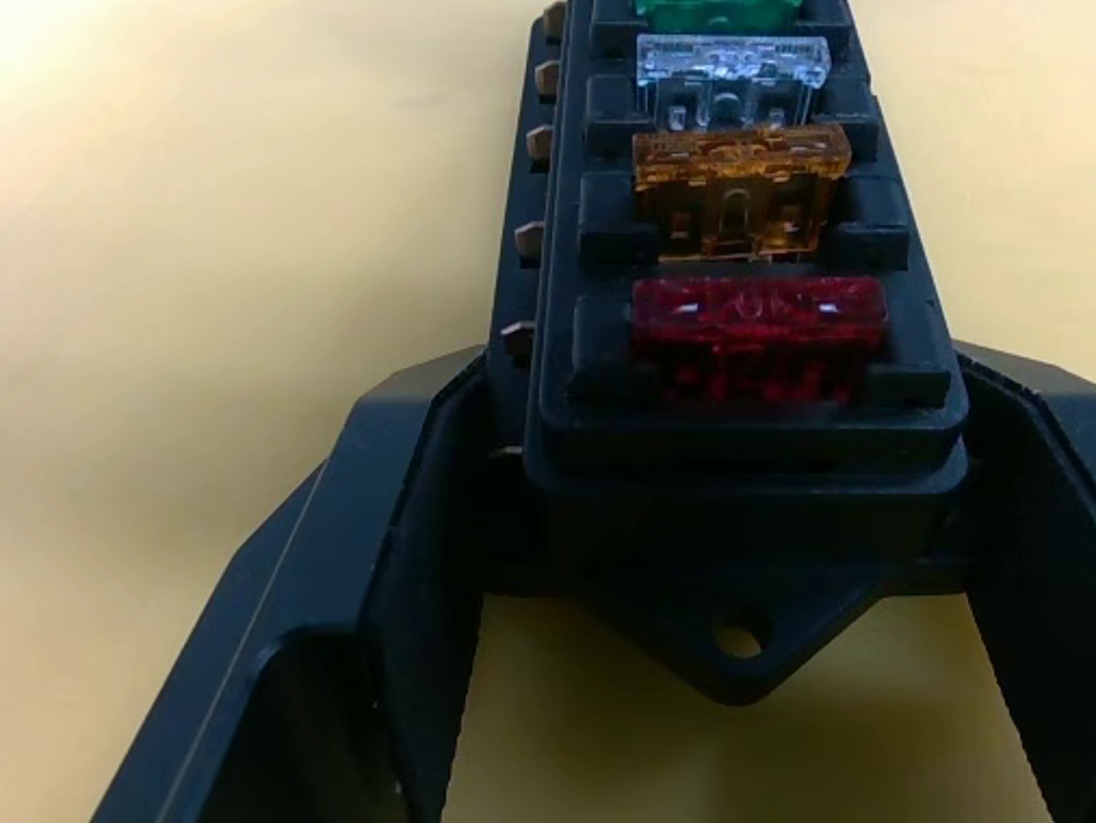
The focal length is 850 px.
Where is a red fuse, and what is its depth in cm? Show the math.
Position in the image: (724, 336)
Edge pixels: (633, 340), (884, 340)
Apparent size = 884 - 633 = 251 px
True size ≈ 2.0 cm
Distance from the camera = focal length × true size / apparent size = 850 × 2.0 / 251 = 6.8 cm
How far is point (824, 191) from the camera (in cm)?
8.7
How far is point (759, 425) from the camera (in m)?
0.069
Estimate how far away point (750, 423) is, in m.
0.070
